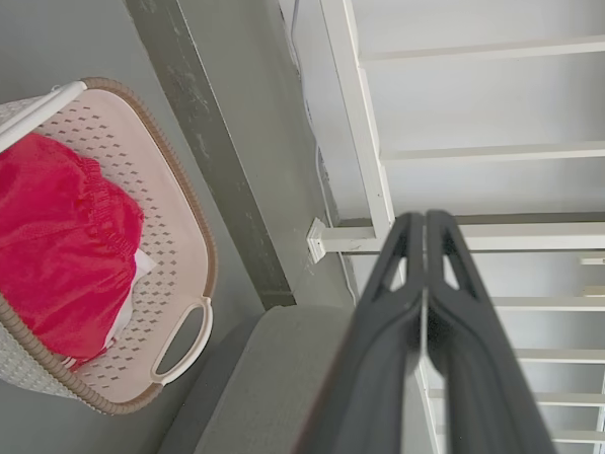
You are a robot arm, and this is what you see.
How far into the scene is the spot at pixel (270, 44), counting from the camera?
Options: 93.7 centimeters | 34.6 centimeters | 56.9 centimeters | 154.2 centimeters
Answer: 93.7 centimeters
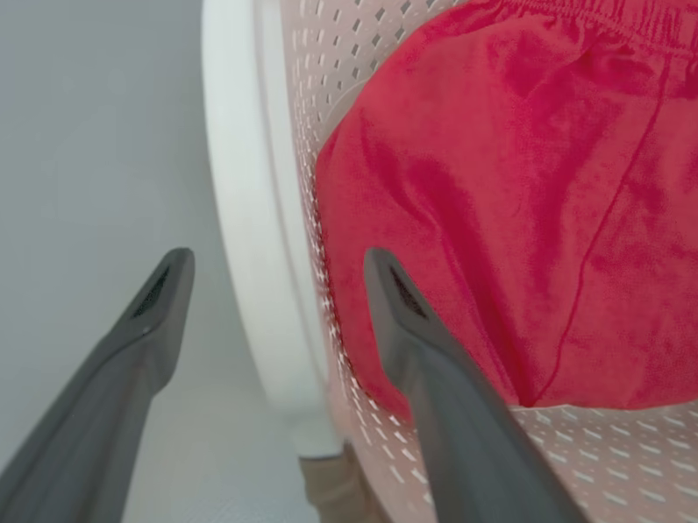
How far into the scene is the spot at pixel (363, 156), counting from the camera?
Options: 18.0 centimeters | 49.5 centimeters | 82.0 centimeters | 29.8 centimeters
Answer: 18.0 centimeters
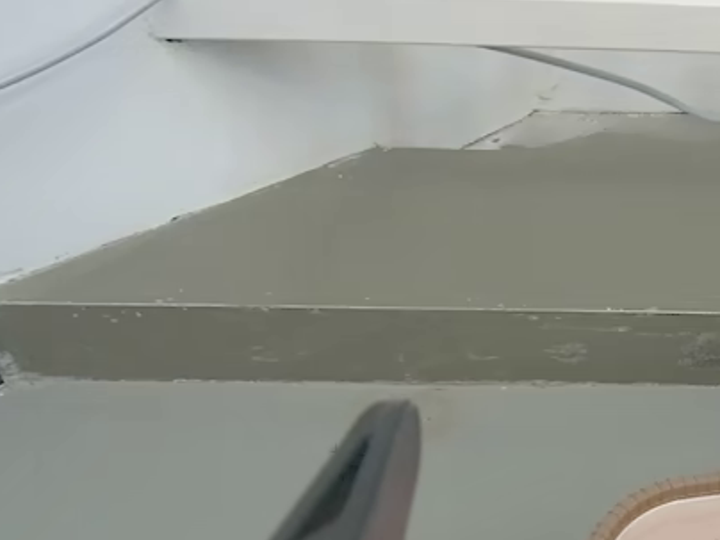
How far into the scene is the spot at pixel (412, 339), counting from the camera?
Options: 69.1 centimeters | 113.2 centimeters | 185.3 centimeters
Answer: 69.1 centimeters
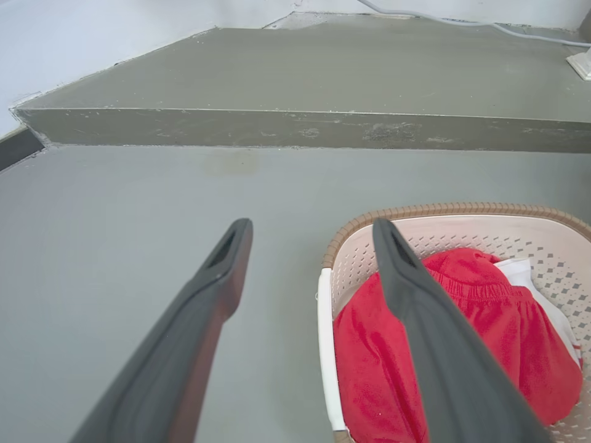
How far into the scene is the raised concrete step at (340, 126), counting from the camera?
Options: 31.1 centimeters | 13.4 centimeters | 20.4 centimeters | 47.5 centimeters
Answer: 47.5 centimeters
